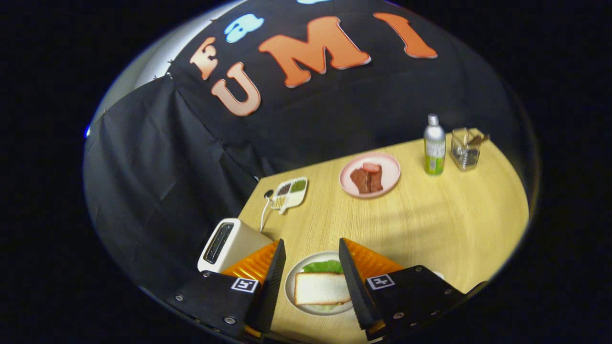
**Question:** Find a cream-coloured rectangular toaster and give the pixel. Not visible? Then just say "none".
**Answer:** (230, 245)

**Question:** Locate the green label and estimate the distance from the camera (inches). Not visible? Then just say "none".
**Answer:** (434, 145), 11.3 inches

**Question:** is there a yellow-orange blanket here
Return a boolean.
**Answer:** False

